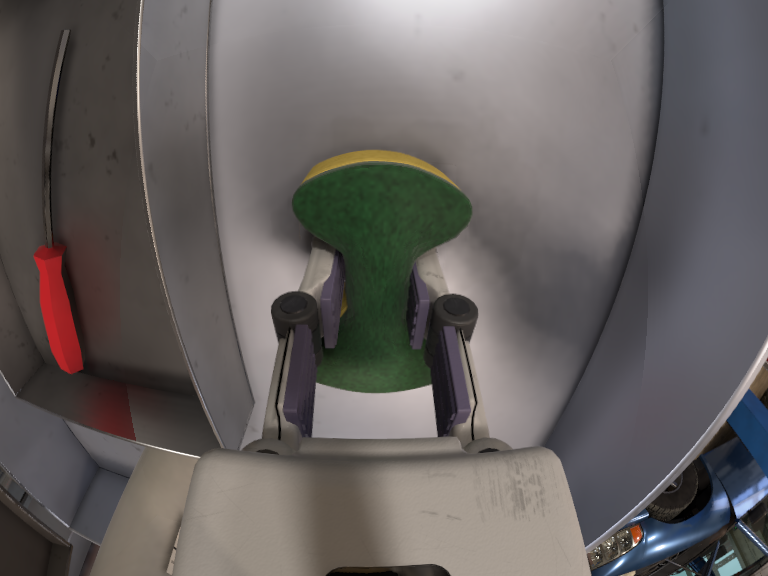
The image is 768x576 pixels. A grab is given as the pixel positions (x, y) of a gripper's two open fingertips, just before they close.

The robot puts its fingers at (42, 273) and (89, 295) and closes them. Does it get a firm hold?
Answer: Yes

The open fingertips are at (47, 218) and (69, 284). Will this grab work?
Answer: No

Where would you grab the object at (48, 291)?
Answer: [[38, 244], [79, 261]]

